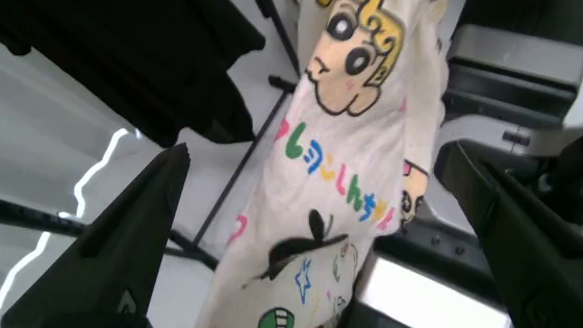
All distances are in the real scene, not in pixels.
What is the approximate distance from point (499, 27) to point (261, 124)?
1.020 meters

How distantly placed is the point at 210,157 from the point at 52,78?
0.630 meters

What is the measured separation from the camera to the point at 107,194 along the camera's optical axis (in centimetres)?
143.9

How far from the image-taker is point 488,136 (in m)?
0.386

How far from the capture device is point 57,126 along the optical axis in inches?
51.35

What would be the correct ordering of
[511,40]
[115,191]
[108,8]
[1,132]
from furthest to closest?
[115,191]
[1,132]
[108,8]
[511,40]

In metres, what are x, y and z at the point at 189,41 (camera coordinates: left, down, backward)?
(0.180, -0.218, -0.595)

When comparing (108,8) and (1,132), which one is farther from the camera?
(1,132)

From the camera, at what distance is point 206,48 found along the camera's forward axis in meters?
0.608

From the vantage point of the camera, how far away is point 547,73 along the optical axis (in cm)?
38.8

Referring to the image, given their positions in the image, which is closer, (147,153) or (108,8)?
(108,8)

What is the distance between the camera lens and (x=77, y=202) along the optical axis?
145.7cm

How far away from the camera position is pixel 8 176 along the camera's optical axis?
1.224m

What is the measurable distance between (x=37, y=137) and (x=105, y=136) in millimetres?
268

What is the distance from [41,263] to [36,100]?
689 millimetres

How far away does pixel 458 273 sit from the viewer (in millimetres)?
355

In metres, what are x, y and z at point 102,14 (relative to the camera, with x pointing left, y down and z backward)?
(0.306, -0.243, -0.539)

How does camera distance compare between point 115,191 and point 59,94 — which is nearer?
point 59,94

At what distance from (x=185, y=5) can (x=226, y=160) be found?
0.845m

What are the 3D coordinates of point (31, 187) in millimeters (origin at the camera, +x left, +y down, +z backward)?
(1018, 94, -1306)

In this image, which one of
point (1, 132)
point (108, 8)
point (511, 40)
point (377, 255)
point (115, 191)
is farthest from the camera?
point (115, 191)

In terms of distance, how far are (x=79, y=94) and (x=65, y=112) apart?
9.5 cm

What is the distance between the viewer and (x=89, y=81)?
68.3cm
